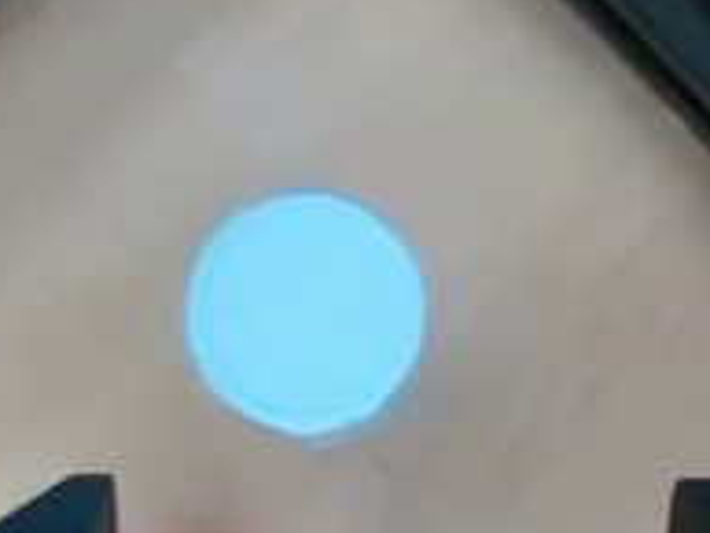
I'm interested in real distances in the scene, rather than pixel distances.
The point at column 656, row 49 lies at a distance from the point at column 130, row 358 of about 9.3 cm.
From where the picture was taken, the point at column 527, row 9 is about 19.0 cm away.
The point at column 130, row 358 has a depth from the camera of 18.7 cm.
The distance of the point at column 240, row 380 from the point at column 527, row 9 is about 9.1 cm.
In this photo, of the point at column 277, row 255 and the point at column 656, row 49, the one closer to the camera is the point at column 277, row 255.
Relative to the camera, the point at column 240, row 380 sits at a depth of 12.8 cm.
The range from the camera to the point at column 108, row 31 is 18.5 cm.
Taking depth into account, the point at column 108, row 31 and the point at column 277, row 255 are 7.3 cm apart.
